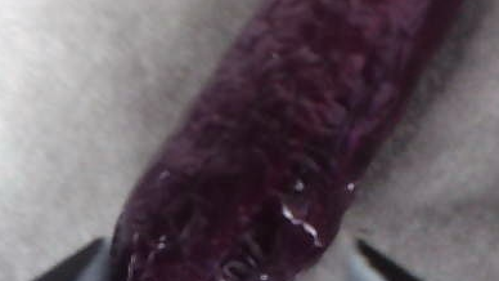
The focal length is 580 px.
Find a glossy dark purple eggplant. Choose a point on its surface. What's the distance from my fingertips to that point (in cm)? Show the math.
Where the fingertips would meet: pixel (231, 251), depth ≈ 13.4 cm
Glossy dark purple eggplant: pixel (242, 199), depth ≈ 11.2 cm
Ahead = object depth - fingertip depth = 11.2 - 13.4 = -2.2 cm
Right of the fingertips ≈ 0.2 cm
Down from the fingertips ≈ -1.4 cm
Straight-line distance = √(ahead² + right² + down²) = √((-2.2)² + 0.2² + (-1.4)²) = 2.6 cm
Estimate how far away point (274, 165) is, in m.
0.113
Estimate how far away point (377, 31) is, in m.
0.114
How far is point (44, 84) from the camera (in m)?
0.176
